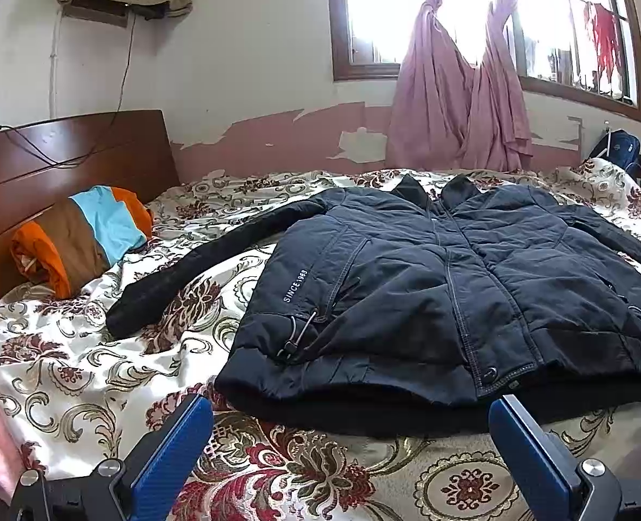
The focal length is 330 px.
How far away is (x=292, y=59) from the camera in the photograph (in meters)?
1.41

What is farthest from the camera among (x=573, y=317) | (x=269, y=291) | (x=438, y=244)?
(x=438, y=244)

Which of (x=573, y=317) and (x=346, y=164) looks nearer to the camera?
(x=573, y=317)

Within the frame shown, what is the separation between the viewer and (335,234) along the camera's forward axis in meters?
0.45

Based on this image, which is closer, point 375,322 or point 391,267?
point 375,322

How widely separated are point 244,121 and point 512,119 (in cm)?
127.5

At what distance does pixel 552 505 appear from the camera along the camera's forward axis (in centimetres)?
4.9

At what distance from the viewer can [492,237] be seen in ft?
1.75

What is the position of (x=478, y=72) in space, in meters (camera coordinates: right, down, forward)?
(0.690, -0.895, 1.237)

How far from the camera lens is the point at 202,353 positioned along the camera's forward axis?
30.5cm

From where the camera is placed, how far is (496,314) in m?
0.26

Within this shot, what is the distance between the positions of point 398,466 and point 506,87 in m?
1.60

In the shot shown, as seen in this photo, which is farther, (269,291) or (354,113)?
(354,113)

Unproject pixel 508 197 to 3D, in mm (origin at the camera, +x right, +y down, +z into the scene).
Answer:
(406, -150, 640)

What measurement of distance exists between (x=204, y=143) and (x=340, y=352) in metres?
1.66

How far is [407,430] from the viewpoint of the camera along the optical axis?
0.23 meters

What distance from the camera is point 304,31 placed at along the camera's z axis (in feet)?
4.43

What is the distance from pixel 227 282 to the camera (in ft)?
1.35

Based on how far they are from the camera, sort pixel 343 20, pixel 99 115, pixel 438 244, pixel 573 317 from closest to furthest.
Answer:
pixel 573 317, pixel 438 244, pixel 99 115, pixel 343 20

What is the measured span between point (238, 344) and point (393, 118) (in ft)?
4.58

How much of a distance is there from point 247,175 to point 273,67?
57.2cm

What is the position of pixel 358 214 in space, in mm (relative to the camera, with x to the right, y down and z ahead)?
(67, -84, 603)

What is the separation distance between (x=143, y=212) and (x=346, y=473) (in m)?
1.06
